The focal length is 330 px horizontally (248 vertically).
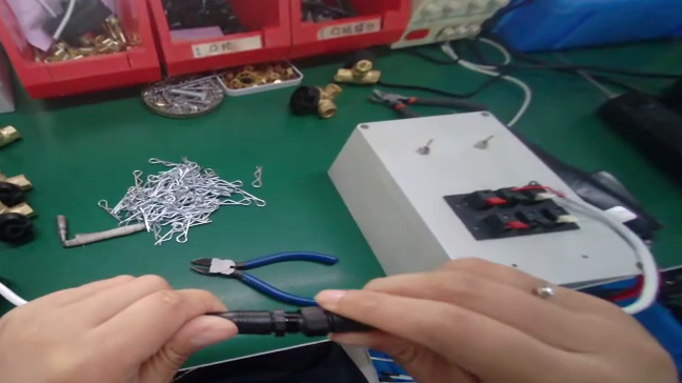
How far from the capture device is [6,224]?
0.651ft

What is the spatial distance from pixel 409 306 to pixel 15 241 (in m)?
0.30

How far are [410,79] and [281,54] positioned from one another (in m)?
0.19

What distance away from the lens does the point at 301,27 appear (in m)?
0.48

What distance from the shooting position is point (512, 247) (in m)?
0.28

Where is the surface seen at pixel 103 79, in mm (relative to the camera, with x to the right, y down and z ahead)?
(-257, -179, 354)

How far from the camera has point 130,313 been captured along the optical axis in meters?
0.08

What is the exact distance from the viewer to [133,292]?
3.76 inches

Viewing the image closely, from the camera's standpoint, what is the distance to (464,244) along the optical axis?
269 mm

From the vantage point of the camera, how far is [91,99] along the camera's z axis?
1.293 ft

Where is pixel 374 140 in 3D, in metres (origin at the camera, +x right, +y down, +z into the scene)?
(0.022, -0.052, 0.329)

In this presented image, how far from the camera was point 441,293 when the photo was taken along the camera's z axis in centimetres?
12.1

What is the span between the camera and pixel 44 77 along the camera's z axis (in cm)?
31.4

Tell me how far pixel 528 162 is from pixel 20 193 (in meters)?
0.42

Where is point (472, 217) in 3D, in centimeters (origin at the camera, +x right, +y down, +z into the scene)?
(8.2, 2.7, 28.7)

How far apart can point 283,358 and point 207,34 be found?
57.1 centimetres
